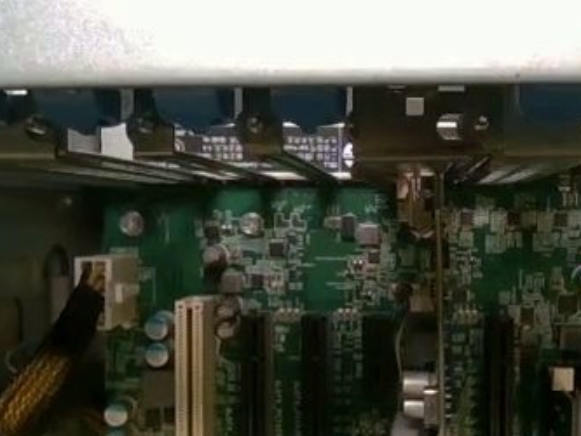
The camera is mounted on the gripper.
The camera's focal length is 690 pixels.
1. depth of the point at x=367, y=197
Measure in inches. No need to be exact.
9
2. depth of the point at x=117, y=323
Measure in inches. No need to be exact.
9
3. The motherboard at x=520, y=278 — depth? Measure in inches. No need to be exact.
9
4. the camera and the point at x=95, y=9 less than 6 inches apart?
yep
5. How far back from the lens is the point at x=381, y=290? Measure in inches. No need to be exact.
9
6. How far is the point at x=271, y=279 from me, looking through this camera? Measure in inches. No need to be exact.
9
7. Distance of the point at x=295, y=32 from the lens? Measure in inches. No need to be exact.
3
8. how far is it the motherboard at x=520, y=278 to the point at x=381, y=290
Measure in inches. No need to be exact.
2
